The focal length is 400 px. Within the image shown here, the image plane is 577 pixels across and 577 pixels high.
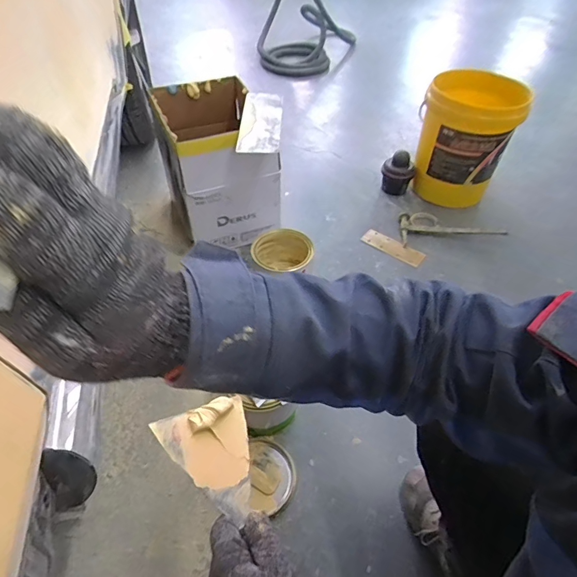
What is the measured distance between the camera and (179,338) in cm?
22.0

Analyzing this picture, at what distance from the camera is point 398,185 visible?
1439 mm

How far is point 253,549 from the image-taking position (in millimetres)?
378

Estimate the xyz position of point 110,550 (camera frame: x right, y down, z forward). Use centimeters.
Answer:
(-31.5, 46.6, 71.8)

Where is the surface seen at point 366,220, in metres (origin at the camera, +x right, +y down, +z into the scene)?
(0.261, -0.228, 1.356)

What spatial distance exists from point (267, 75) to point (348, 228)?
1615 mm

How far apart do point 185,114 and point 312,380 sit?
48.55 inches

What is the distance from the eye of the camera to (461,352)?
0.284 meters

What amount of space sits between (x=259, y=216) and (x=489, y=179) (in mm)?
752

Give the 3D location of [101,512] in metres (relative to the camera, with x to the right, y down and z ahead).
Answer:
(-0.351, 0.420, 0.759)

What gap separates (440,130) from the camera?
1.251 metres

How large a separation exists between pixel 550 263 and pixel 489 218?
0.274m

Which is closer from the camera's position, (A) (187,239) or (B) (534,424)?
(B) (534,424)

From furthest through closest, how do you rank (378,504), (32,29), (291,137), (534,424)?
(291,137) → (378,504) → (32,29) → (534,424)

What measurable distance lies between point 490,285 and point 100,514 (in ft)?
3.712

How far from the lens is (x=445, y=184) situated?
136.2 cm

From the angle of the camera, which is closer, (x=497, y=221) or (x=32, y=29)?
(x=32, y=29)

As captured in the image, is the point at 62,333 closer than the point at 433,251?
Yes

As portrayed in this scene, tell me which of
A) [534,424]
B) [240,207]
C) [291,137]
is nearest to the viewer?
[534,424]

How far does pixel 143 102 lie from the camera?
138.0 centimetres

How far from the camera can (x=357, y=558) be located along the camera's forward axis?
0.722 m

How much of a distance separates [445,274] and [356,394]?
40.97 inches

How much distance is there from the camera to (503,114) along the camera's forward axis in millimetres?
1131
